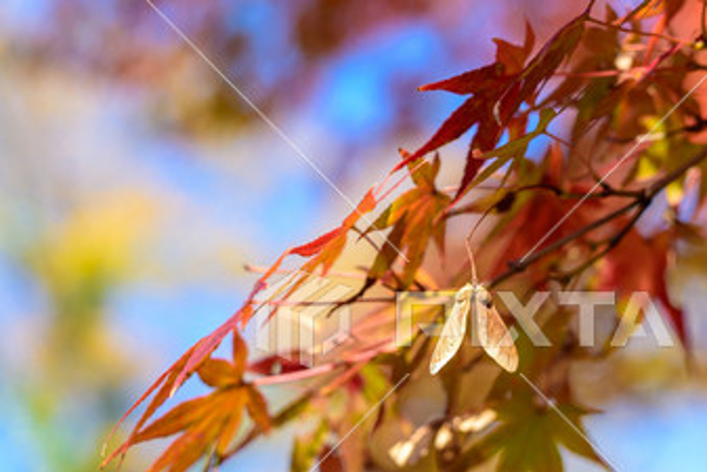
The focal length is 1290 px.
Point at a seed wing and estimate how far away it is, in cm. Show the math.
Position in the image: (452, 330)
Edge pixels: (435, 374), (470, 286)
Apparent size = √((470 − 435)² + (374 − 286)²) = 95 px
True size ≈ 1.7 cm
Distance from the camera = focal length × true size ÷ apparent size = 1290 × 1.7 ÷ 95 = 23.1 cm
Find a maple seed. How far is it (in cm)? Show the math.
Position in the image: (483, 330)
Edge pixels: (452, 309), (517, 366)
Apparent size = √((517 − 452)² + (366 − 309)²) = 86 px
True size ≈ 1.5 cm
Distance from the camera = focal length × true size ÷ apparent size = 1290 × 1.5 ÷ 86 = 22.5 cm
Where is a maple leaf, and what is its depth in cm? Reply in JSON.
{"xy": [198, 426], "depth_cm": 28.4}
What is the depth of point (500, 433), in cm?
29.7
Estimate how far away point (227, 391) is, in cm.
29.1
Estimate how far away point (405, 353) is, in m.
0.29
